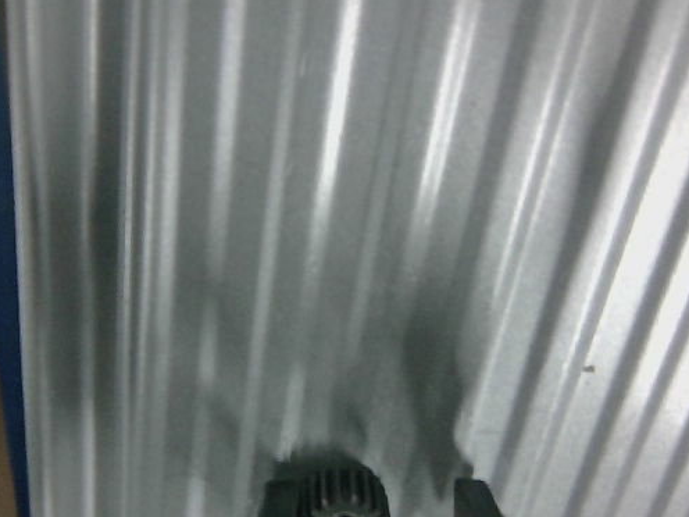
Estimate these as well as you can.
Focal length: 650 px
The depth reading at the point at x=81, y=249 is 13cm.
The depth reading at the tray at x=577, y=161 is 13cm.
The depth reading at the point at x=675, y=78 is 12cm.
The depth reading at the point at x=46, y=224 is 13cm.
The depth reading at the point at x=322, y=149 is 13cm.
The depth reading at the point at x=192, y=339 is 14cm.
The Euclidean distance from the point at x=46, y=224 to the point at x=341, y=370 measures 7cm.
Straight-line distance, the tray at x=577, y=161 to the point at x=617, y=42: 2cm.
